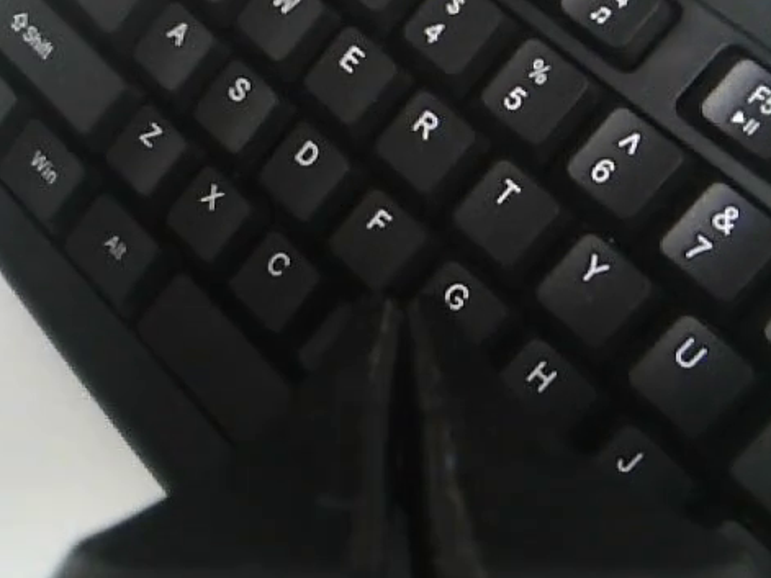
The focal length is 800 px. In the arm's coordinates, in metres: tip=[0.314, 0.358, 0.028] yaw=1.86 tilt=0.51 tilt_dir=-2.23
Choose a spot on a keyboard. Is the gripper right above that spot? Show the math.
Keyboard: at (303, 64)
Where the gripper would land: (436, 372)
Error right in the image ≈ -0.028 m
Error up in the image ≈ 0.056 m
Image right, in the arm's axes = (cos(yaw), sin(yaw)) = (cos(1.86), sin(1.86)) = (-0.285, 0.958)
Image up, in the arm's axes = (-sin(yaw), cos(yaw)) = (-0.958, -0.285)
Move = error right × image right + error up × image up = -0.028 × (-0.285, 0.958) + 0.056 × (-0.958, -0.285) = (-0.046, -0.043) m
New position = tip + move = (0.314, 0.358) + (-0.046, -0.043) = (0.268, 0.315) m
Distance to move = √((-0.046)² + (-0.043)²) = 0.063 m
Lined up (within 0.02 m)? 0.063 ≥ 0.02, so no
